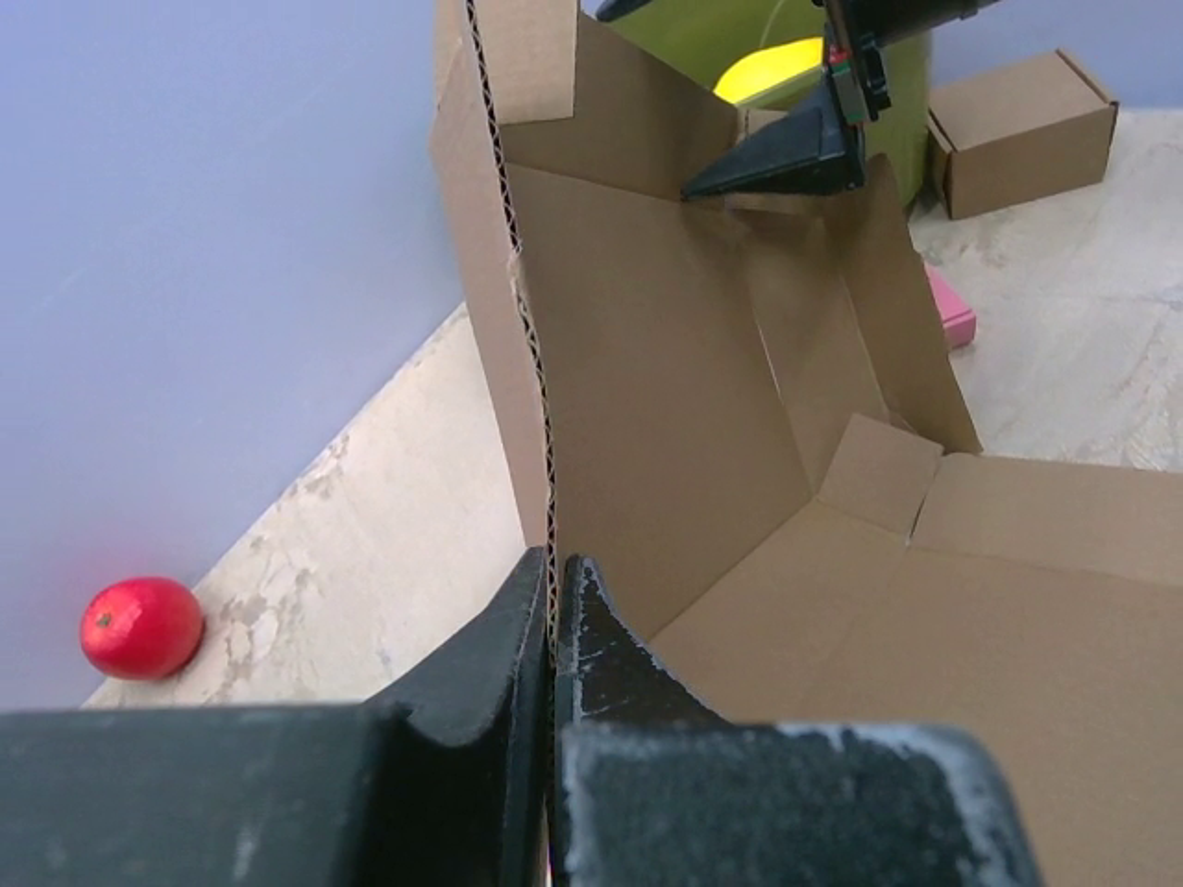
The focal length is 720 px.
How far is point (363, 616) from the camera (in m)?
0.524
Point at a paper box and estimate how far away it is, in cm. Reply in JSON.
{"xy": [1021, 133], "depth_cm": 51.5}
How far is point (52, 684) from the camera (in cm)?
55.4
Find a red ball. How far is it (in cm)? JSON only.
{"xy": [141, 623], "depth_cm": 52.0}
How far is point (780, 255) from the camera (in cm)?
39.9
